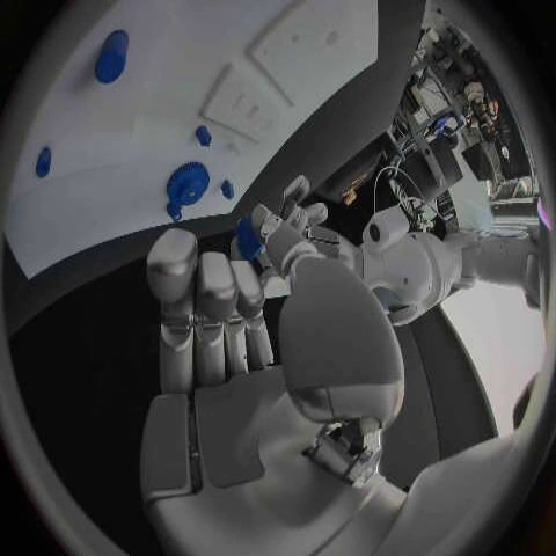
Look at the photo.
Tell me how far into the scene the spot at pixel (138, 226) sits, measured from the camera. (Unit: centimetres) Digits only. 17.1
Would you say the spot at pixel (361, 145) or the spot at pixel (277, 108) is farther from the camera? spot at pixel (361, 145)
Find how much deeper the spot at pixel (158, 200) is than the spot at pixel (182, 148) in this image. (Unit: centimetres) Digits only. 3.3
What depth would a depth sensor at the camera report for the spot at pixel (219, 136), in centimetres? Digits only. 15.2
